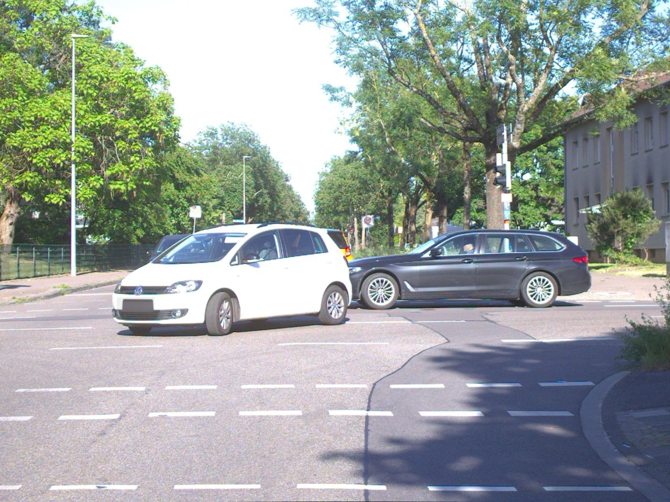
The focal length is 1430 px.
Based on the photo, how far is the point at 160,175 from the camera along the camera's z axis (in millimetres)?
55467

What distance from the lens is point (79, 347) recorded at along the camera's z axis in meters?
18.8

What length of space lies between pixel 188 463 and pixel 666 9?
33.3 m

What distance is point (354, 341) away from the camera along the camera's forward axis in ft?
62.6

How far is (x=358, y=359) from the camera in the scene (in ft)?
53.0

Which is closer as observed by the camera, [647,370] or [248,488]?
[248,488]

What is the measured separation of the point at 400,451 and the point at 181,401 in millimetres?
3273

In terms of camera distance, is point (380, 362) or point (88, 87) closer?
point (380, 362)

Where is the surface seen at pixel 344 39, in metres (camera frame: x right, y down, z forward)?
(0.25, -5.48, 37.42)

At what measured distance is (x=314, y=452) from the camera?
962cm

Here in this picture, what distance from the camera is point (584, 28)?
113 ft

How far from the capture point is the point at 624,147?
210ft

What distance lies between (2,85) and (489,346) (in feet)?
117

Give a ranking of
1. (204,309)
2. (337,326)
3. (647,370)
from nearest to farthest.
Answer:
(647,370)
(204,309)
(337,326)

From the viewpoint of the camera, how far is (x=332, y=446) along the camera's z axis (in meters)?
9.81

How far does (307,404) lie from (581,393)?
258 cm

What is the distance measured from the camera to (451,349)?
17.6m

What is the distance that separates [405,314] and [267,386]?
11.2 meters

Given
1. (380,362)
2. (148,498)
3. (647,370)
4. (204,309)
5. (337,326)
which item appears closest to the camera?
(148,498)

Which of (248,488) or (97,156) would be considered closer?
(248,488)

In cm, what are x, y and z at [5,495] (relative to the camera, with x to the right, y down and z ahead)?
(-186, 137, 811)

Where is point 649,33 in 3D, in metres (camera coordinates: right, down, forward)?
(8.23, -5.67, 37.51)

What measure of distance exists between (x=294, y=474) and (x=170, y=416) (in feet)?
9.50
